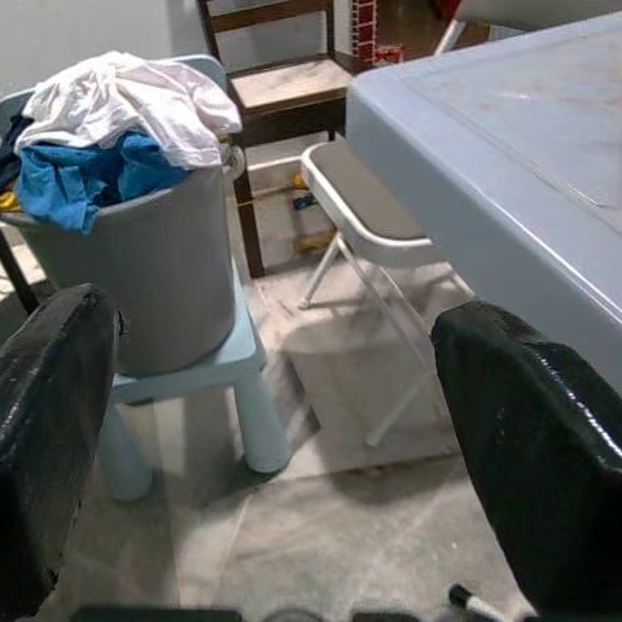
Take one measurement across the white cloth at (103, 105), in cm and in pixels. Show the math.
True span ≈ 25.3 cm
Opposite edges: (30, 99), (239, 117)
Apparent span = √((239 − 30)² + (117 − 99)²) = 210 px
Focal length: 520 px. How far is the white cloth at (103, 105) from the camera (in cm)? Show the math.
Depth = focal length × true span / apparent span = 520 × 25.3 / 210 = 62.6 cm
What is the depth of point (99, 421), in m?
0.087
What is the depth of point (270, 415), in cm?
91.4
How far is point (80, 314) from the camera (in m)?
0.086
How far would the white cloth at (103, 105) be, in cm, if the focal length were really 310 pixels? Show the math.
Depth = focal length × true span / apparent span = 310 × 25.3 / 210 = 37.3 cm
